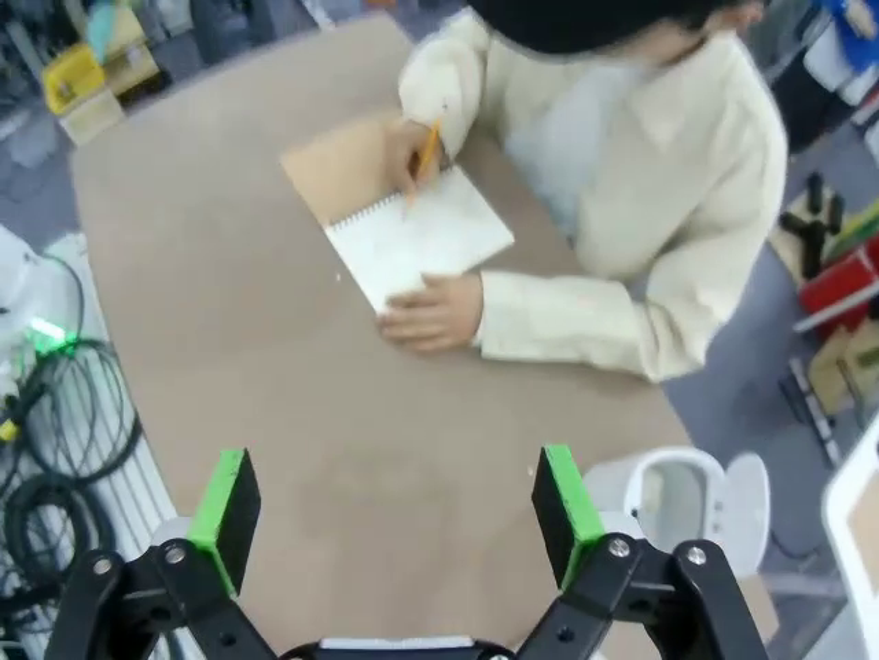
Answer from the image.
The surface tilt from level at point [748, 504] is 71°.
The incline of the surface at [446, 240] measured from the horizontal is 0°.
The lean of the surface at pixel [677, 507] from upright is 1°.
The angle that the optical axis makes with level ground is 71°.
